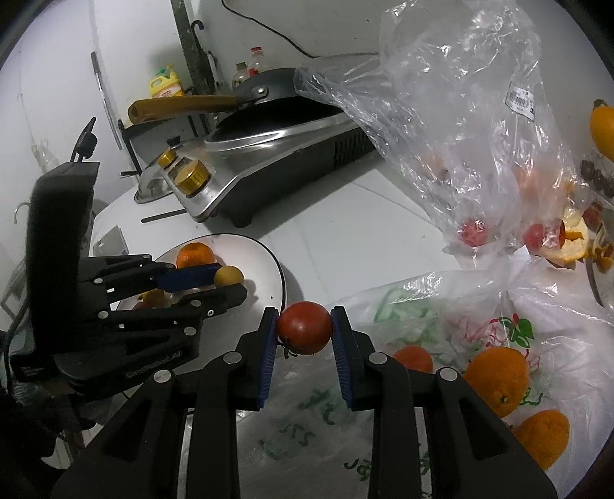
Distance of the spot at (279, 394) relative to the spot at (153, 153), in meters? roughly 1.268 m
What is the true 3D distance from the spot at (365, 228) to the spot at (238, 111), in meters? roughly 0.316 m
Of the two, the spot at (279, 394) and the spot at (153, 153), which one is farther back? the spot at (153, 153)
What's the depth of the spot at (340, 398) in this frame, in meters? roughly 0.126 m
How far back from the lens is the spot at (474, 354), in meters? roughly 0.110 m
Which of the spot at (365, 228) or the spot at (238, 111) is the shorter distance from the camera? the spot at (365, 228)
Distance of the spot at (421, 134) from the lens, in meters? roughly 0.207 m
